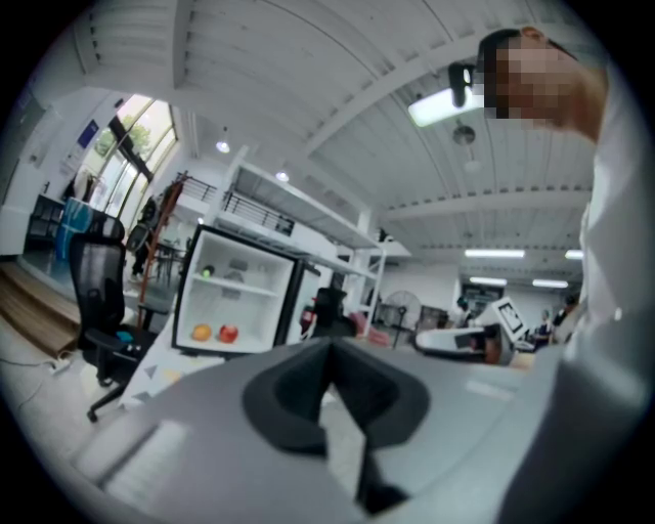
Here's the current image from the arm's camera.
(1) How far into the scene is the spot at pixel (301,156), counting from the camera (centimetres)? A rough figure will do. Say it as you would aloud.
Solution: one hundred eighty centimetres
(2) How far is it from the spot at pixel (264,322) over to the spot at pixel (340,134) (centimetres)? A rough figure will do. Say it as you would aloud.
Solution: two hundred nine centimetres
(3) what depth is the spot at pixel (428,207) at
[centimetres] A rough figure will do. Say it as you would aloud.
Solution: two hundred twenty-eight centimetres
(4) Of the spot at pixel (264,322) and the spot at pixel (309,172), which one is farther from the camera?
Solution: the spot at pixel (309,172)
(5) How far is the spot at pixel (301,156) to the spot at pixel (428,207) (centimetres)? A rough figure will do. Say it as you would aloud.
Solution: two hundred sixteen centimetres
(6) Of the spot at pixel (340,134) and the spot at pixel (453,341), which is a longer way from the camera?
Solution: the spot at pixel (340,134)
